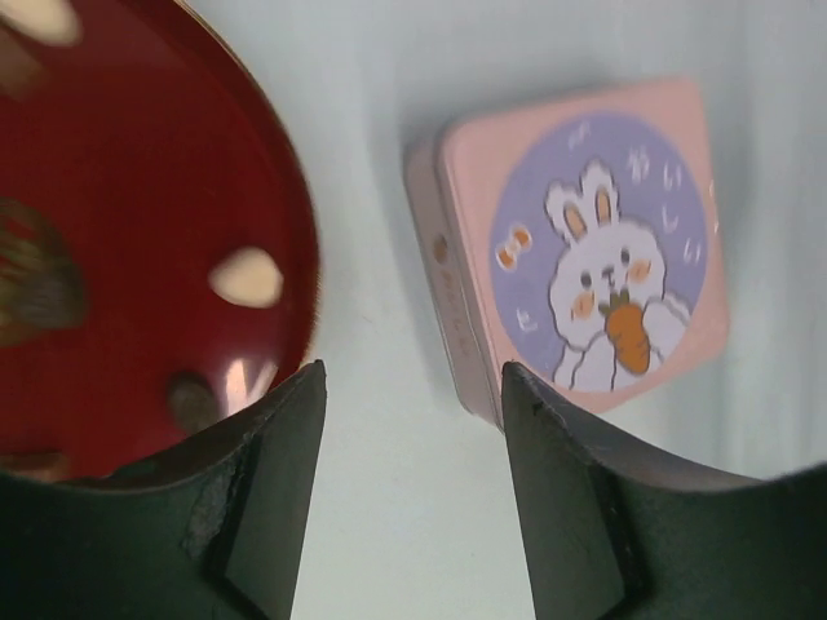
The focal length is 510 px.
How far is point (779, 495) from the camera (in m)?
0.04
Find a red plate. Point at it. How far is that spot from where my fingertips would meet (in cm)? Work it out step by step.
Where the fingertips would meet: pixel (411, 374), depth ≈ 14.9 cm
Red plate: pixel (147, 147), depth ≈ 24.7 cm
Forward = object depth − fingertip depth = 24.7 − 14.9 = 9.8 cm
Right of the fingertips ≈ -13.1 cm
Down from the fingertips ≈ -10.0 cm
Distance = √(forward² + right² + down²) = √(9.8² + (-13.1)² + (-10.0)²) = 19.2 cm
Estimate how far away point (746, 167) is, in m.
0.41
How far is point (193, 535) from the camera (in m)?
0.07
